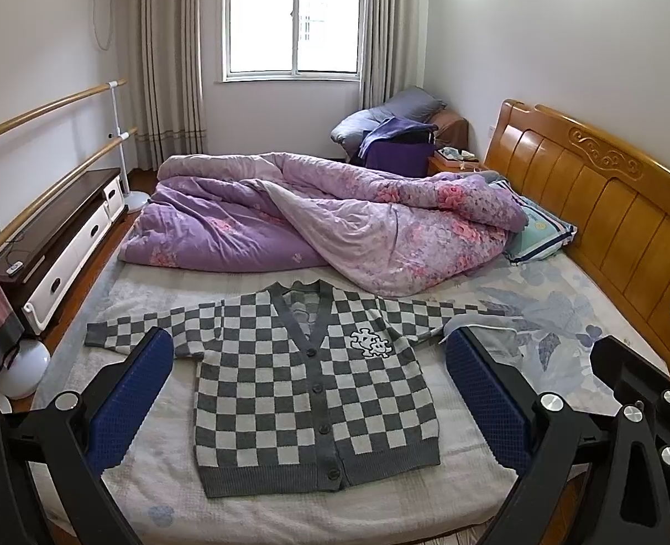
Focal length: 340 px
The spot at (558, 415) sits 2.8 inches from the camera.
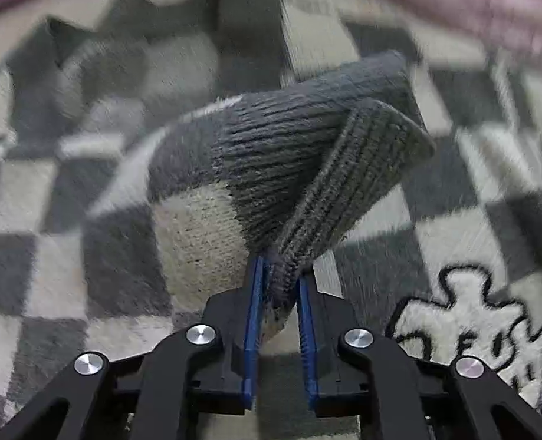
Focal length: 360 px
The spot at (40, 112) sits 8.0 inches from the camera.
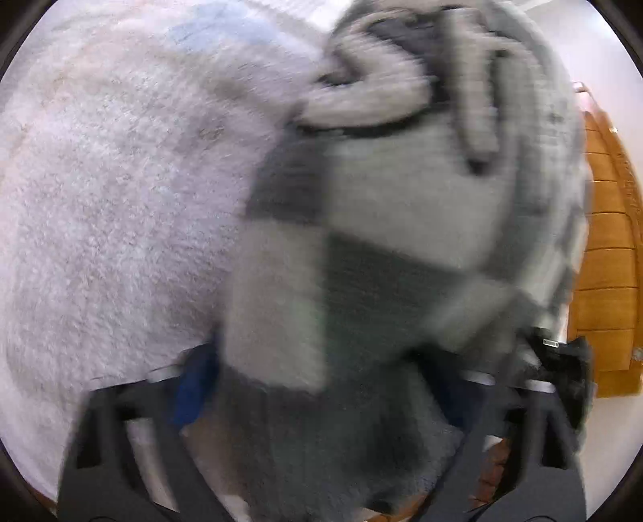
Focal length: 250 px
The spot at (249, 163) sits 4.9 inches from the camera.
